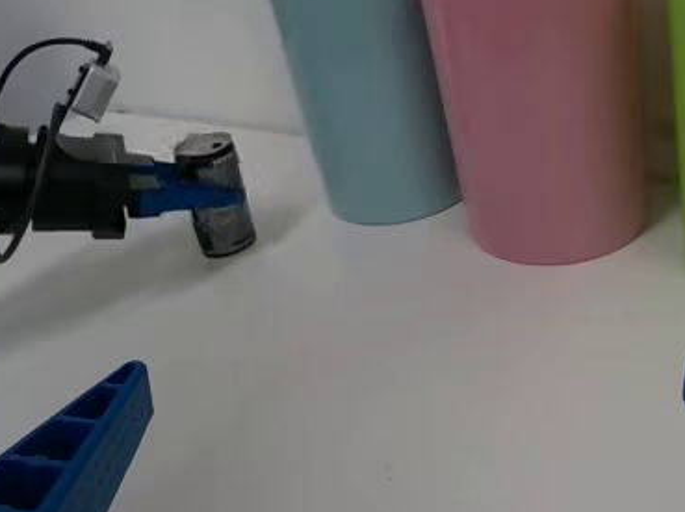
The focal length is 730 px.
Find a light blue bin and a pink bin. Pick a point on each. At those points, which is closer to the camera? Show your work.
Light blue bin: at (357, 54), depth ≈ 55.2 cm
Pink bin: at (537, 71), depth ≈ 44.8 cm
Depths: 44.8 < 55.2
Answer: pink bin
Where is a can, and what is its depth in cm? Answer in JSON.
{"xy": [216, 156], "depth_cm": 58.3}
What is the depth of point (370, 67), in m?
0.559
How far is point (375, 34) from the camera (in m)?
0.543
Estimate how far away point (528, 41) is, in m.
0.440
